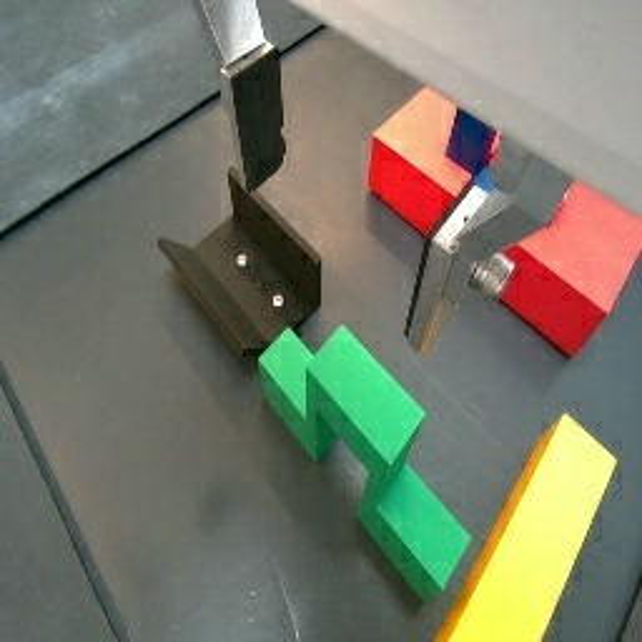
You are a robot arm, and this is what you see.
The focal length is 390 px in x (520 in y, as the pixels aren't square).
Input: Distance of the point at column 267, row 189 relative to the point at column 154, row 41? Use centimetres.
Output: 20.4
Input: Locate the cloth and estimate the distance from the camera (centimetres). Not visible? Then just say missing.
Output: missing
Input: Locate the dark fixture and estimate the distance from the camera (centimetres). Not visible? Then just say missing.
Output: column 247, row 272, 37.7 centimeters
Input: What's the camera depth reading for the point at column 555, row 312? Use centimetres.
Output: 32.5
